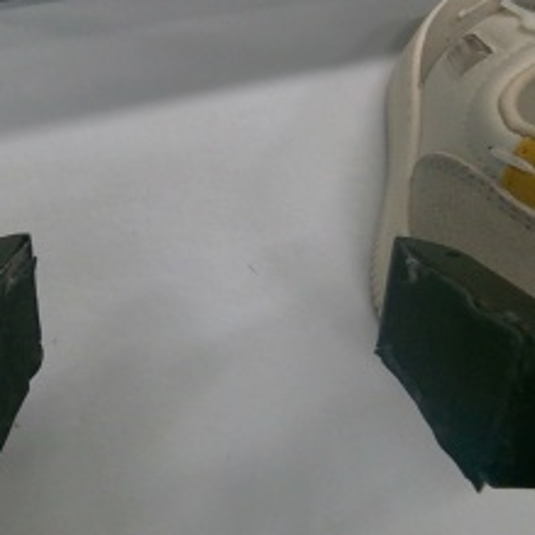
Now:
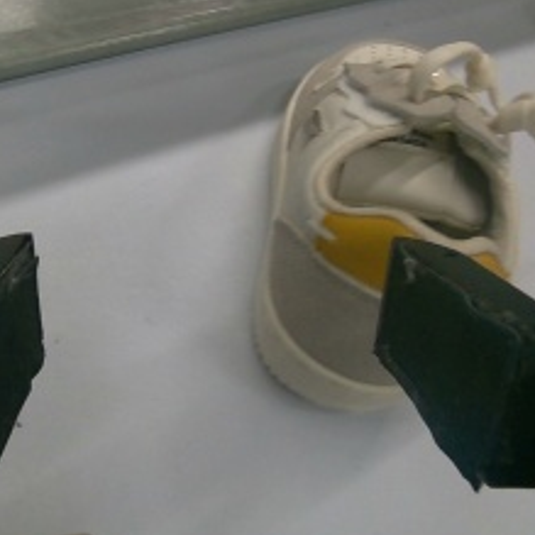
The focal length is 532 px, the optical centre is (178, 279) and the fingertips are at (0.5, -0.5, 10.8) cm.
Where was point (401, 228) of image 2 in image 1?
out of view
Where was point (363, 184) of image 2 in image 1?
out of view
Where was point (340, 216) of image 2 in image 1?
out of view
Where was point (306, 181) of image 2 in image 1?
[484, 106]
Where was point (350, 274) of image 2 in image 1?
out of view
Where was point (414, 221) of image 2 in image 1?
out of view
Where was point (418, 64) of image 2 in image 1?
out of view
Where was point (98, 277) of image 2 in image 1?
[193, 214]
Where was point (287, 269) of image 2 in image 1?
[446, 213]
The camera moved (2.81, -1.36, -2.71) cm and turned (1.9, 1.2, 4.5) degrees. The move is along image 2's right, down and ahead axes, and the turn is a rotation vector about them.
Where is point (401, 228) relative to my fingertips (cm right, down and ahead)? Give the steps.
In image 1: out of view, so can't triangulate
Depth by eye ≈ 12.2 cm
Right of the camera = (x - centre x) × depth / focal length = (401 - 178) × 12.2 / 532 = 5.1 cm
Down from the camera = (y - centre y) × depth / focal length = (228 - 279) × 12.2 / 532 = -1.2 cm
Offset = (right, down, depth) - fingertips = (5.1, -1.2, 12.2) - (0.5, -0.5, 10.8) = (4.6, -0.7, 1.4) cm
Between the fingers? no
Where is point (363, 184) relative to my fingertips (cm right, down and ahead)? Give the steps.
In image 1: out of view, so can't triangulate
Depth by eye ≈ 16.2 cm
Right of the camera = (x - centre x) × depth / focal length = (363 - 178) × 16.2 / 532 = 5.6 cm
Down from the camera = (y - centre y) × depth / focal length = (184 - 279) × 16.2 / 532 = -2.9 cm
Offset = (right, down, depth) - fingertips = (5.6, -2.9, 16.2) - (0.5, -0.5, 10.8) = (5.1, -2.4, 5.4) cm
Between the fingers? no
